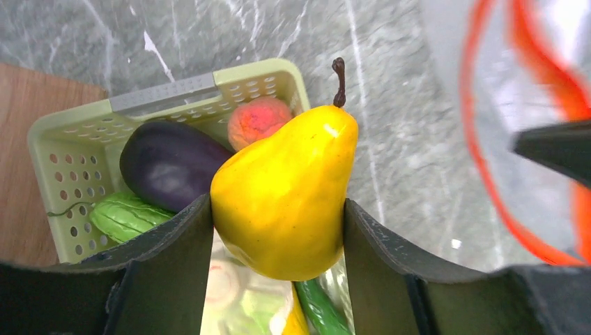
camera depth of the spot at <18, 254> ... 0.284 meters
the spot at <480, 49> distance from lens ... 0.328 meters
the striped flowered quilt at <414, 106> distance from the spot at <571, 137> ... can't see any striped flowered quilt
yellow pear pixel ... <282, 192>
